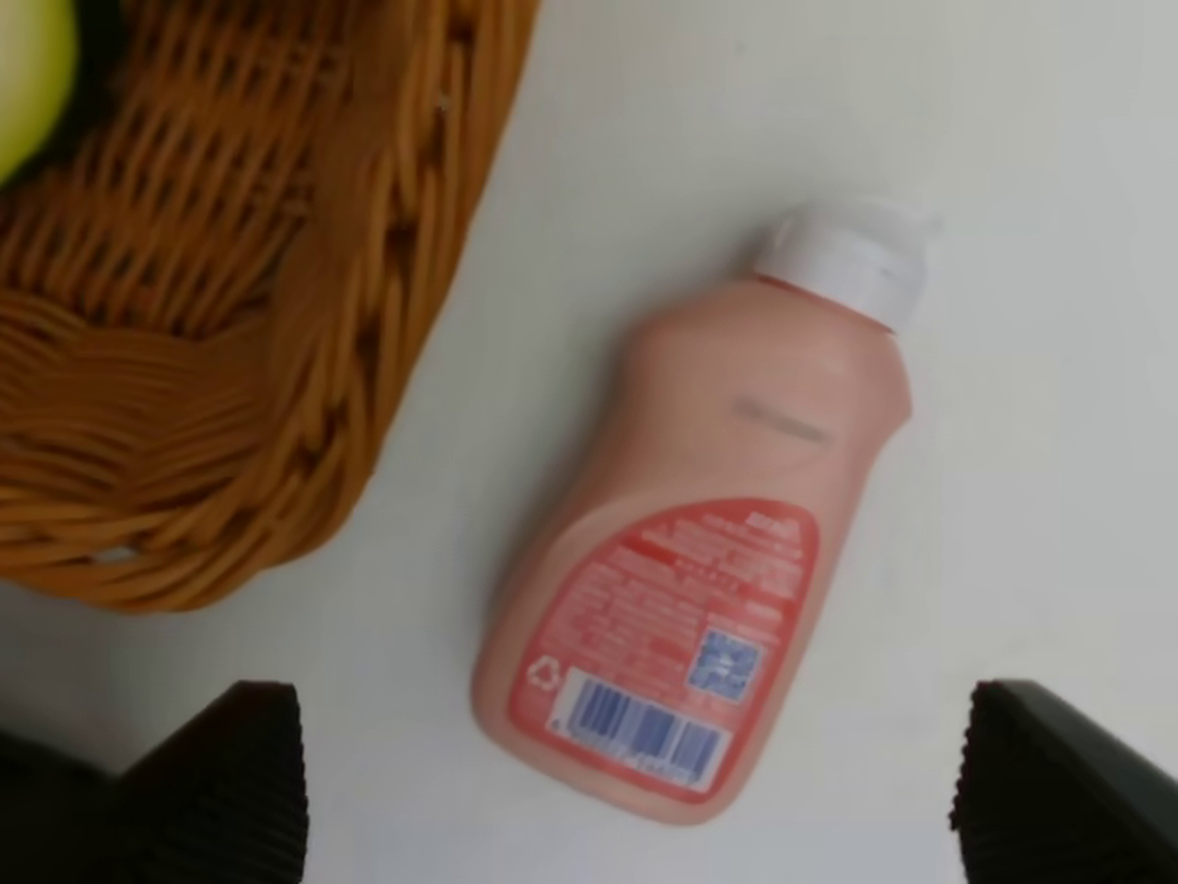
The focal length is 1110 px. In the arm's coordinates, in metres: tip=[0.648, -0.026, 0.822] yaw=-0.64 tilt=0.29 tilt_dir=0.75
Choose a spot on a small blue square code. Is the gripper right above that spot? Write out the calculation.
Small blue square code: pixel (722, 656)
Going straight down, the gripper lands at: (600, 592)
Error right in the image ≈ 0.020 m
Error up in the image ≈ -0.010 m
Image right, in the arm's axes = (cos(yaw), sin(yaw)) = (cos(-0.64), sin(-0.64)) = (0.802, -0.597)
Image up, in the arm's axes = (-sin(yaw), cos(yaw)) = (0.597, 0.802)
Move = error right × image right + error up × image up = 0.020 × (0.802, -0.597) + (-0.010) × (0.597, 0.802) = (0.010, -0.020) m
Target = tip + move = (0.648, -0.026) + (0.010, -0.020) = (0.658, -0.046) m
Length of the move = √(0.010² + (-0.020)²) = 0.022 m
Lined up (within 0.02 m)? 0.022 ≥ 0.02, so no
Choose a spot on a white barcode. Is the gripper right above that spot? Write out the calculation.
White barcode: pixel (643, 724)
Going straight down, the gripper lands at: (600, 592)
Error right in the image ≈ 0.007 m
Error up in the image ≈ -0.021 m
Image right, in the arm's axes = (cos(yaw), sin(yaw)) = (cos(-0.64), sin(-0.64)) = (0.802, -0.597)
Image up, in the arm's axes = (-sin(yaw), cos(yaw)) = (0.597, 0.802)
Move = error right × image right + error up × image up = 0.007 × (0.802, -0.597) + (-0.021) × (0.597, 0.802) = (-0.007, -0.021) m
Target = tip + move = (0.648, -0.026) + (-0.007, -0.021) = (0.641, -0.047) m
Length of the move = √((-0.007)² + (-0.021)²) = 0.022 m
Lined up (within 0.02 m)? 0.022 ≥ 0.02, so no
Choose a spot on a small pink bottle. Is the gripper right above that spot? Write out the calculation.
Small pink bottle: pixel (709, 555)
Going straight down, the gripper lands at: (600, 592)
Error right in the image ≈ 0.017 m
Error up in the image ≈ 0.007 m
Image right, in the arm's axes = (cos(yaw), sin(yaw)) = (cos(-0.64), sin(-0.64)) = (0.802, -0.597)
Image up, in the arm's axes = (-sin(yaw), cos(yaw)) = (0.597, 0.802)
Move = error right × image right + error up × image up = 0.017 × (0.802, -0.597) + 0.007 × (0.597, 0.802) = (0.018, -0.005) m
Target = tip + move = (0.648, -0.026) + (0.018, -0.005) = (0.666, -0.031) m
Length of the move = √(0.018² + (-0.005)²) = 0.019 m
Lined up (within 0.02 m)? 0.019 < 0.02, so yes
